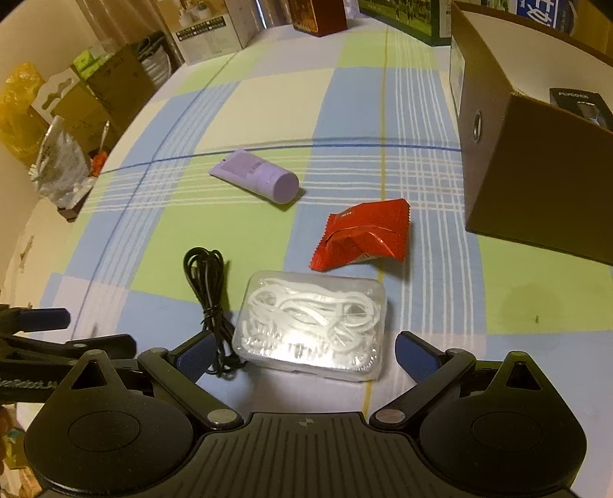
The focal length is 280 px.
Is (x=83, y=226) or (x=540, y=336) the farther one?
(x=83, y=226)

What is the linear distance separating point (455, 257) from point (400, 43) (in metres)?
0.404

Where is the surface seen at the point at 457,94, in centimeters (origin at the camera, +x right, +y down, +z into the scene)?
(15.5, -17.4, 22.3)

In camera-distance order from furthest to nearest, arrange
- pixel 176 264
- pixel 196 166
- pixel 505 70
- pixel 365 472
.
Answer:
pixel 196 166, pixel 176 264, pixel 505 70, pixel 365 472

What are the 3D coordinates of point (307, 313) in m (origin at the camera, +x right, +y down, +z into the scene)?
(0.001, 0.028, 0.166)

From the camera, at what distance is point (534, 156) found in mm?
111

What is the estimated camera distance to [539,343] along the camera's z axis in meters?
0.143

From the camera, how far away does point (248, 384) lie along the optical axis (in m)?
0.177

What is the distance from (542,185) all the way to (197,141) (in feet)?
1.176

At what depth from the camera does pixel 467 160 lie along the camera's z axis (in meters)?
0.197

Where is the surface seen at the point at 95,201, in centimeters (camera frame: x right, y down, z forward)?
(-30.2, -9.2, 32.5)

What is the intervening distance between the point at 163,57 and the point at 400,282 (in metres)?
1.587

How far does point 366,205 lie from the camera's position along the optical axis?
18.4 cm

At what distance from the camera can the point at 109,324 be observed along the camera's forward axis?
0.730 ft

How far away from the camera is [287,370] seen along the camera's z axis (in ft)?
0.566

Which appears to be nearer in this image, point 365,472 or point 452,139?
point 365,472

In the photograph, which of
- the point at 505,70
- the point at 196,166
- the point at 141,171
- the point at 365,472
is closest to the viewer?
the point at 365,472

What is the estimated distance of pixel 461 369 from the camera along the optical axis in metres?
0.075

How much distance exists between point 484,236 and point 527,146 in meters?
0.092

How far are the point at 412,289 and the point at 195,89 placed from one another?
1.525ft

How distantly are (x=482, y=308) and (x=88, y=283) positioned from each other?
1.227 ft

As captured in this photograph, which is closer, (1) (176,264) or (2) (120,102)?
(1) (176,264)

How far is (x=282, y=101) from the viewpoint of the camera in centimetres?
31.9
